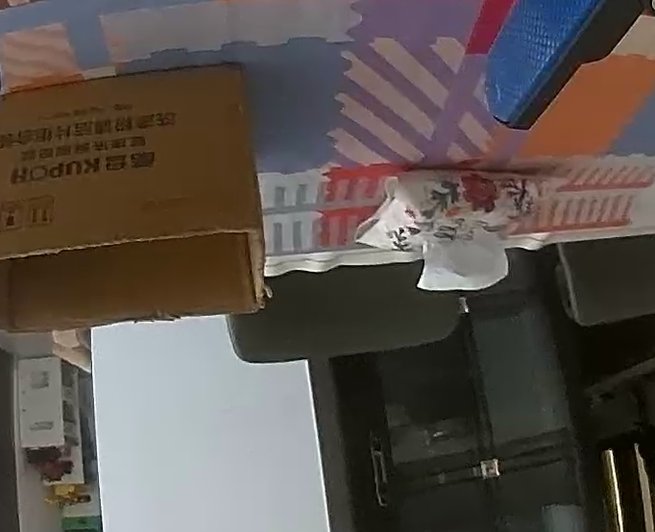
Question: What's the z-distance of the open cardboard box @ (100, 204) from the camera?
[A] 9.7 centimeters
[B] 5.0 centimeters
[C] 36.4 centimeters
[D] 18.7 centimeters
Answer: [C]

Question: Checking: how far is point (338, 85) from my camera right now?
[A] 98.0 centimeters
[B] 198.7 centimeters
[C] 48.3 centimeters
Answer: [C]

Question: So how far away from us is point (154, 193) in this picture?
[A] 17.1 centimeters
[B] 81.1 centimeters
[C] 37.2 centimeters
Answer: [C]

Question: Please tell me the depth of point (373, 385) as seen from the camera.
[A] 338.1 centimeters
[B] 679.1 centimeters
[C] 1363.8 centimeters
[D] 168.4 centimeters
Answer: [D]

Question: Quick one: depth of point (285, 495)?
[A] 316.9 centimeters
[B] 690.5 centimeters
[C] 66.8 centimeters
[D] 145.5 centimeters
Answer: [D]

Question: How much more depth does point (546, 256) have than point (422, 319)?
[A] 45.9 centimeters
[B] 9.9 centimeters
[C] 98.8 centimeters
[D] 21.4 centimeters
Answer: [C]

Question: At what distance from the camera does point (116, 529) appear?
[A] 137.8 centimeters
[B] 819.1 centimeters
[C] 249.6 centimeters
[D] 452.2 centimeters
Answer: [A]

